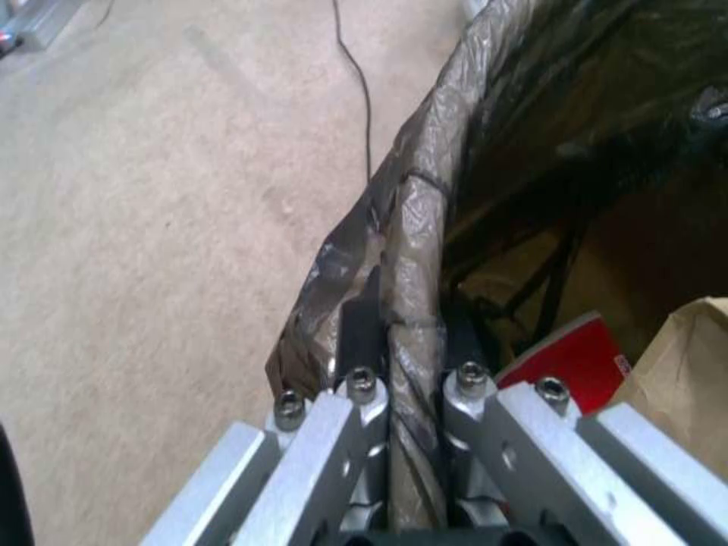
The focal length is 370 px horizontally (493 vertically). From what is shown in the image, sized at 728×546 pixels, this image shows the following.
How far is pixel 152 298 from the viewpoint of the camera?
24.57 inches

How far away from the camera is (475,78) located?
145mm

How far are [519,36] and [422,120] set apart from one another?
58 mm

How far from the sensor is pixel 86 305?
629 mm

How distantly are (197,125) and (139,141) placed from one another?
0.133 m

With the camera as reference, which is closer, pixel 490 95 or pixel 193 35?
pixel 490 95

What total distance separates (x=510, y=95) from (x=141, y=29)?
1253 millimetres

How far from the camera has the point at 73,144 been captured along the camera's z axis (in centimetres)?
84.6

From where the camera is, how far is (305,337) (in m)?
0.156

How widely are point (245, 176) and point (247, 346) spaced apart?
11.71 inches

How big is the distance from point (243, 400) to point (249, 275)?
0.170 meters

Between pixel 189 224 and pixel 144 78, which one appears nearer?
pixel 189 224

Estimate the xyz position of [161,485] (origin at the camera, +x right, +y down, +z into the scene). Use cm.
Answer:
(-26.3, 20.7, 48.0)

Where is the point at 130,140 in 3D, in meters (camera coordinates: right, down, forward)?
(-0.526, -0.227, 0.832)

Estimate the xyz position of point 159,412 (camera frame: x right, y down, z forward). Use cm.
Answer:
(-29.0, 14.8, 52.7)

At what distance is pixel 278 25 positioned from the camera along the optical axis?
101.7 cm

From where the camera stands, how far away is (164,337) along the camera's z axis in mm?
586

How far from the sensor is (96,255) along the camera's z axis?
0.681 m

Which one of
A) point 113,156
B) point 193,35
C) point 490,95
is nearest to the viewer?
point 490,95

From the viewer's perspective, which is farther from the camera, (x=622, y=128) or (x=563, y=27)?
(x=622, y=128)

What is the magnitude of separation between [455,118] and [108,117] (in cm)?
101.4

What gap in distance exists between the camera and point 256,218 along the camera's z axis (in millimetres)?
690

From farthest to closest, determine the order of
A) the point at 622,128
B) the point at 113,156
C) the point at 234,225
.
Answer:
the point at 113,156, the point at 234,225, the point at 622,128
